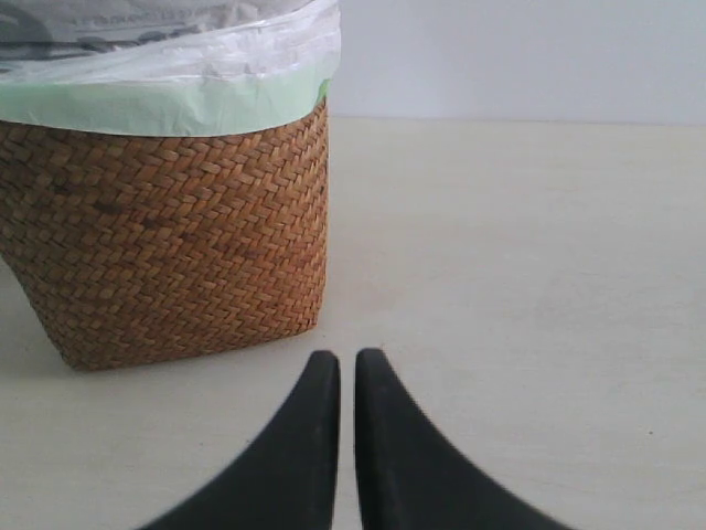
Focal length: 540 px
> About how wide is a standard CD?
A standard CD is about 12 centimetres across.
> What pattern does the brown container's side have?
A woven herringbone pattern
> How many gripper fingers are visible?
Two
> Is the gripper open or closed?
The gripper is nearly closed, with just a narrow gap between its fingertips.
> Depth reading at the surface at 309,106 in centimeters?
~28.4 centimetres
